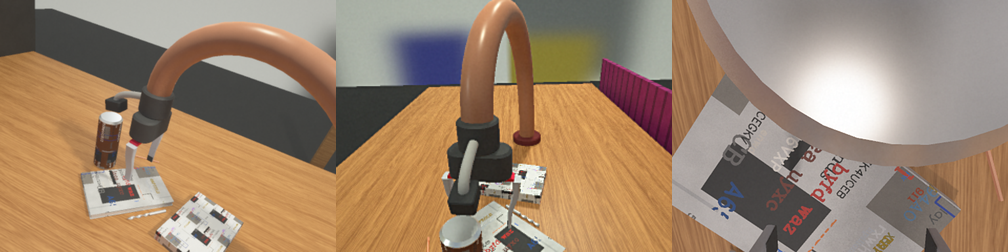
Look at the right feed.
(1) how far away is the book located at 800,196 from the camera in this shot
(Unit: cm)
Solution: 15.9 centimetres
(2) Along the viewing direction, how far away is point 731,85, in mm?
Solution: 148 millimetres
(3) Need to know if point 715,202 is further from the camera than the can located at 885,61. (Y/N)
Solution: Y
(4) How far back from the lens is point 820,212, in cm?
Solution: 16.1 centimetres
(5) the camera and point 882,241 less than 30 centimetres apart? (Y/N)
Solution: Y
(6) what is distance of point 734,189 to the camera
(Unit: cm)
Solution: 16.1 centimetres
